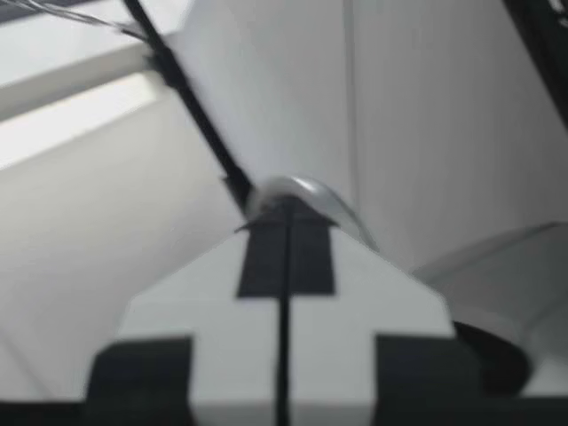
depth reading for the surface at (x=178, y=375) (inches)	2.5
the surface at (x=23, y=127) z-depth (inches)	31.8
camera range gap the surface at (x=12, y=260) over the surface at (x=391, y=117) (inches)	15.5
the surface at (x=219, y=293) distance to camera (inches)	3.1
more distant: the surface at (x=264, y=374) or the surface at (x=45, y=125)	surface at (x=45, y=125)
measured distance the surface at (x=23, y=127) to the surface at (x=178, y=375) (inches)	33.0
